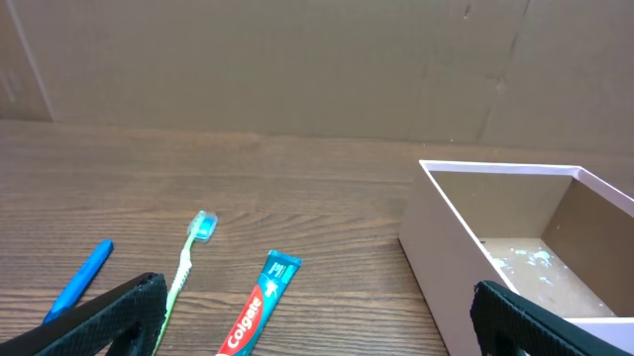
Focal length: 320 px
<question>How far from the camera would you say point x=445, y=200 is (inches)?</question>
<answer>10.5 inches</answer>
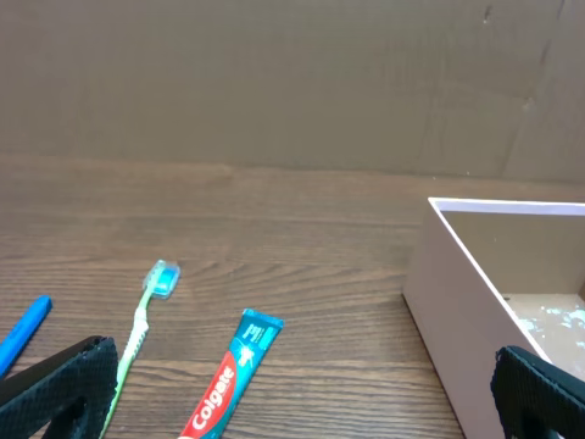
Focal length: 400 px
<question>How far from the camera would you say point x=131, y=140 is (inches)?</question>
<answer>23.4 inches</answer>
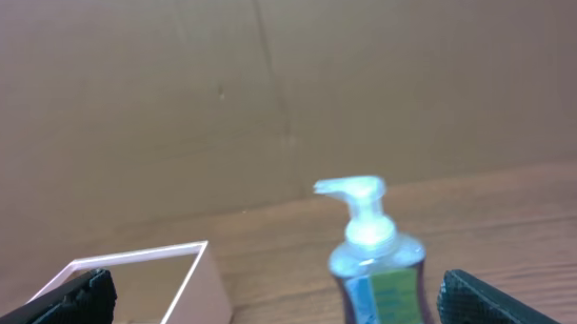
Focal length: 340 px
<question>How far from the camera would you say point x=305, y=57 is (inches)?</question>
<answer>22.1 inches</answer>
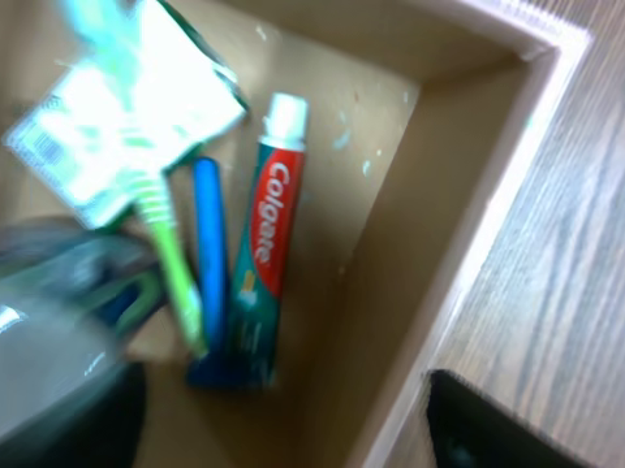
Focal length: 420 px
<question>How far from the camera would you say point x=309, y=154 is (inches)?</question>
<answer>8.3 inches</answer>
